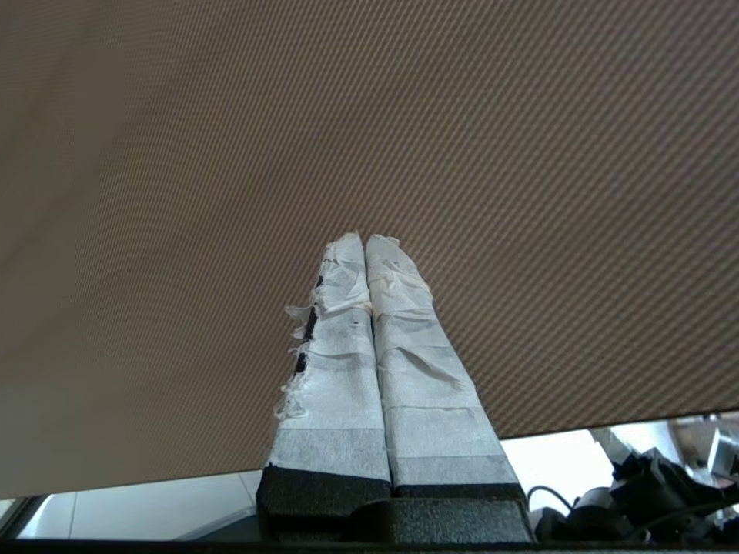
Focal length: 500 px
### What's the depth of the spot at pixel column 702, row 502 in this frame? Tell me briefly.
Depth: 20.1 in.

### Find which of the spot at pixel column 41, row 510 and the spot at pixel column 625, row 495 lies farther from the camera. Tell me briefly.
The spot at pixel column 625, row 495, I'd say.

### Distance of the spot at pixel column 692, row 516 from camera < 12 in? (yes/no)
No.

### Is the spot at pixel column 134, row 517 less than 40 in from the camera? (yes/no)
Yes.

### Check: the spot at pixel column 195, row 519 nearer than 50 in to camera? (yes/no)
Yes.

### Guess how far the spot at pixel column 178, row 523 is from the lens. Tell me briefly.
21.8 in or so.

